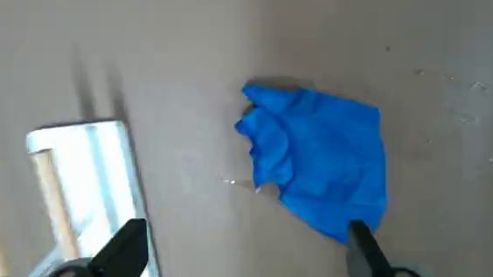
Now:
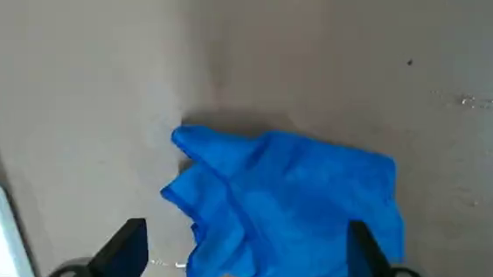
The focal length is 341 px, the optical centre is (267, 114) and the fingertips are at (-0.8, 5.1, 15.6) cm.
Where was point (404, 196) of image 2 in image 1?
[385, 132]
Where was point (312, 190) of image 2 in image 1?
[329, 126]
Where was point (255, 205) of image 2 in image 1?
[294, 133]
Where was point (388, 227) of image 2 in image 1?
[375, 152]
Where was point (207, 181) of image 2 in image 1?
[264, 118]
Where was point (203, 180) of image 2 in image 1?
[262, 118]
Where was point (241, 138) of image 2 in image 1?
[285, 92]
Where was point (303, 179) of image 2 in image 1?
[323, 119]
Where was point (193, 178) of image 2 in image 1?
[256, 116]
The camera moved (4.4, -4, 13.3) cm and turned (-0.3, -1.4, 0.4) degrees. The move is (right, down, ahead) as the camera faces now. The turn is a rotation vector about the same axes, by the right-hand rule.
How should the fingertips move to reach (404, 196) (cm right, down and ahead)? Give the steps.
Match in image 1: (385, 132)
Lens distortion: small
Corrected for the turn = (385, 132) rotated by (0.3, 1.4, -0.4) degrees = (394, 130)
Disparity in y = 130 − 196 = -66 px
Pixels from centre = 130 − 114 = 16 px
Depth = (focal length × move down − pixels from centre × move ahead) / disparity = (341 × (-4) − 16 × 13.3) / (-66) = (-1364 − 212.8) / (-66) = -1576.8 / (-66) = 23.9 cm
Right of the camera ≈ 9.7 cm
Down from the camera ≈ 5.8 cm
From the fingertips = (right, down, depth) − fingertips = (9.7, 5.8, 23.9) − (-0.8, 5.1, 15.6) = (10.5, 0.7, 8.3) cm
Between the fingers? no
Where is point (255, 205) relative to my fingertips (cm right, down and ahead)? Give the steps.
Match in image 1: (294, 133)
Lens distortion: small
Corrected for the turn = (294, 133) rotated by (0.3, 1.4, -0.4) degrees = (303, 131)
Disparity in y = 131 − 205 = -74 px
Pixels from centre = 131 − 114 = 17 px
Depth = (focal length × move down − pixels from centre × move ahead) / disparity = (341 × (-4) − 17 × 13.3) / (-74) = (-1364 − 226.1) / (-74) = -1590.1 / (-74) = 21.5 cm
Right of the camera = (x − centre x) × depth / focal length = (255 − 267) × 21.5 / 341 = -0.8 cm
Down from the camera = (y − centre y) × depth / focal length = (205 − 114) × 21.5 / 341 = 5.7 cm
From the fingertips = (right, down, depth) − fingertips = (-0.8, 5.7, 21.5) − (-0.8, 5.1, 15.6) = (0.0, 0.6, 5.9) cm
Between the fingers? no
